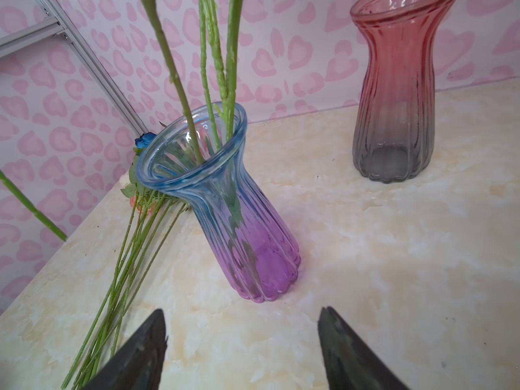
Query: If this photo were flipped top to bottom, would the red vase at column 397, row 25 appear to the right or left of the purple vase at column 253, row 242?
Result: right
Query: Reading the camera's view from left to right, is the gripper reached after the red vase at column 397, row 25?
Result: no
